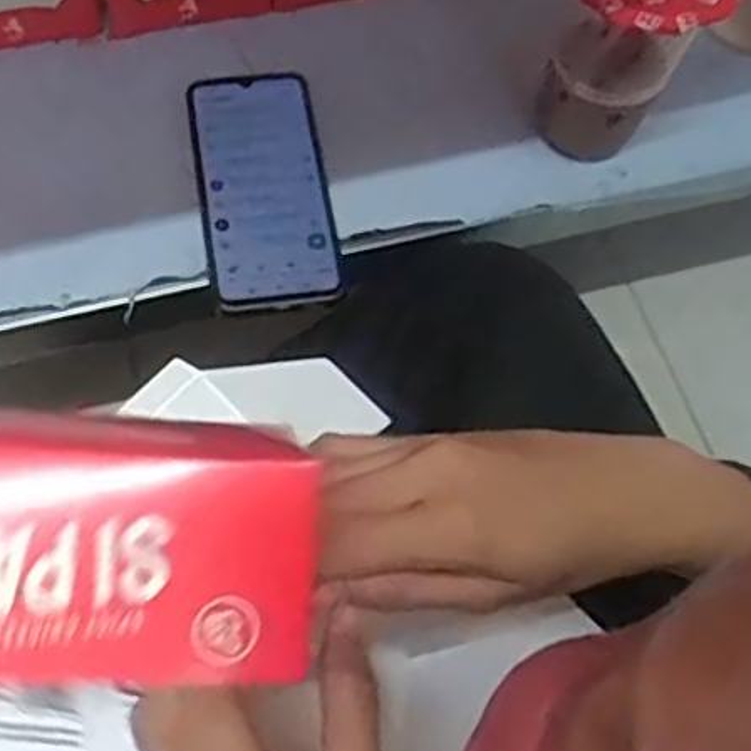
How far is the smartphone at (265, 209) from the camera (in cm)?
60.9
